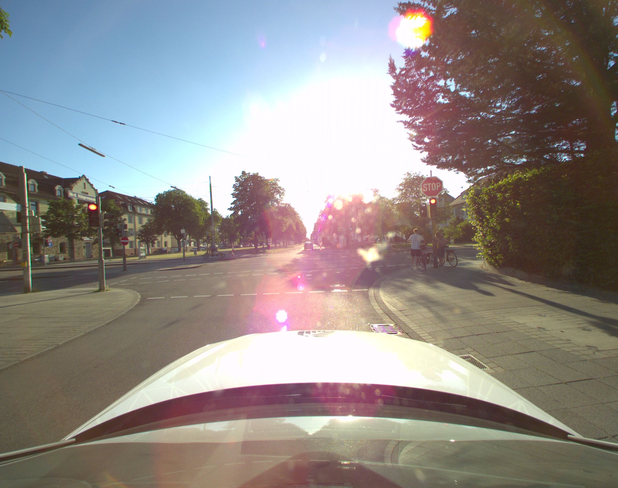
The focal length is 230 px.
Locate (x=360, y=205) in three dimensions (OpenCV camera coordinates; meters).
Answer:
(6.81, -5.35, 33.25)

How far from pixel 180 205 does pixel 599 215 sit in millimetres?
68471

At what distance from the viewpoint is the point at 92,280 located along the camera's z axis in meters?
11.9

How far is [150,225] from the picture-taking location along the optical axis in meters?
57.6

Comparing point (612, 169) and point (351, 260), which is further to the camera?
point (351, 260)

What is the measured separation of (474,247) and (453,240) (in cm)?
3071

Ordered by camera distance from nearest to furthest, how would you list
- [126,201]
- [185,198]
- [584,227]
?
[584,227]
[185,198]
[126,201]

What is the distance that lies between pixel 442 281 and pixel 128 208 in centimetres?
7577

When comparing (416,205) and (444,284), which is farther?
(416,205)

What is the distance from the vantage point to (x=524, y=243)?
6.33 metres

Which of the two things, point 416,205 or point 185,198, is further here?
point 185,198

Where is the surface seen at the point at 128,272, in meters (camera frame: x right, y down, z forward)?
(-11.49, 1.85, 14.40)

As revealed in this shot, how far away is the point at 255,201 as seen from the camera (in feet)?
127

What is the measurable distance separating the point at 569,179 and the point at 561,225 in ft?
3.30

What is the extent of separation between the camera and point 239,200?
122 feet

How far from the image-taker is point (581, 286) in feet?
17.1

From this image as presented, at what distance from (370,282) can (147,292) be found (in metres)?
7.88

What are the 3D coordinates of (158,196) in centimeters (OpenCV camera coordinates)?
(-3677, -1077, 5493)

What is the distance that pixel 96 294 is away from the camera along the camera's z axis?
7724 mm

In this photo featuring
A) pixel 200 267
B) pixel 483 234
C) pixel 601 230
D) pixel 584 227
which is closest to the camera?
pixel 601 230

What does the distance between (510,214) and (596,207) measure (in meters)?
1.88

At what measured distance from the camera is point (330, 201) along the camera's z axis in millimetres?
44413

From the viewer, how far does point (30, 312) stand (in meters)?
5.36
